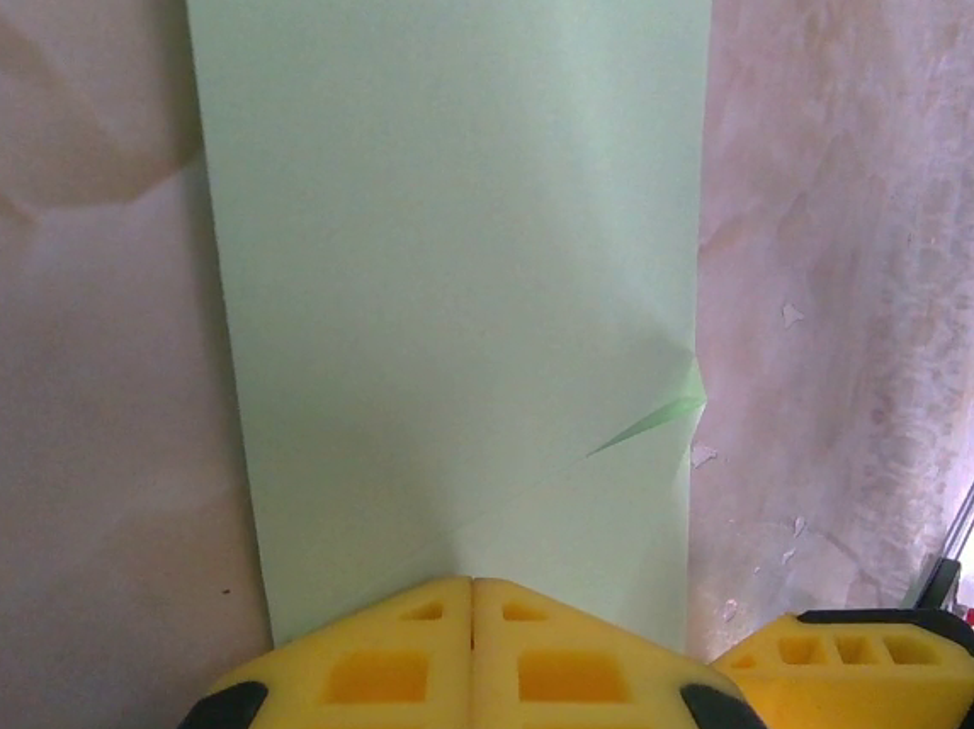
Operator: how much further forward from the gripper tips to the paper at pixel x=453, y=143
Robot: ~17 millimeters
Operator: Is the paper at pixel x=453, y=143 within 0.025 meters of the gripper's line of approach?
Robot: Nope
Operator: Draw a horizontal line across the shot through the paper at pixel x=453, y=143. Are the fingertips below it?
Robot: Yep
